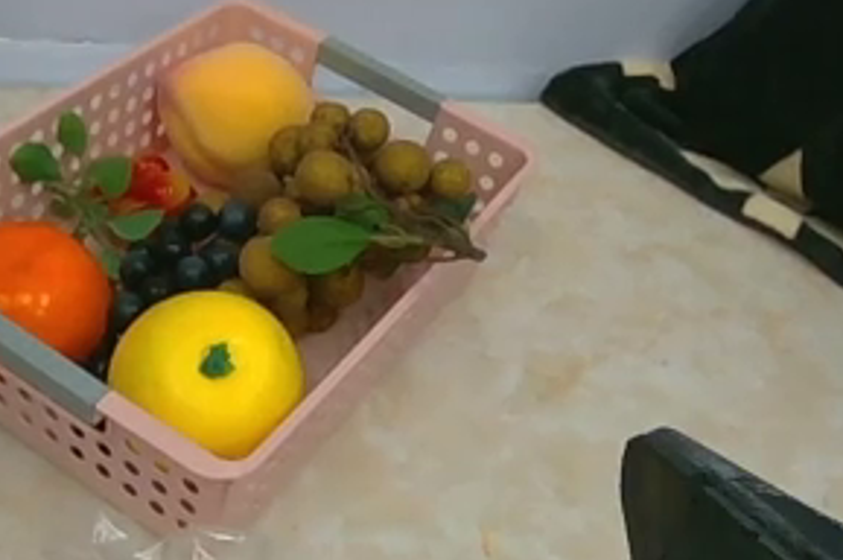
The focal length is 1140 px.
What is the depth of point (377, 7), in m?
0.767
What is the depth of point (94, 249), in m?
0.573
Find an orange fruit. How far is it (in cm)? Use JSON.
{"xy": [33, 272], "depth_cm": 50.7}
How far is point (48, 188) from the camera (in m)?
0.573
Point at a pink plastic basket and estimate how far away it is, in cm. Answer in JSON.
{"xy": [138, 462], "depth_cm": 46.2}
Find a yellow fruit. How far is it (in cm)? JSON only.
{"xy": [208, 360], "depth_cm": 44.2}
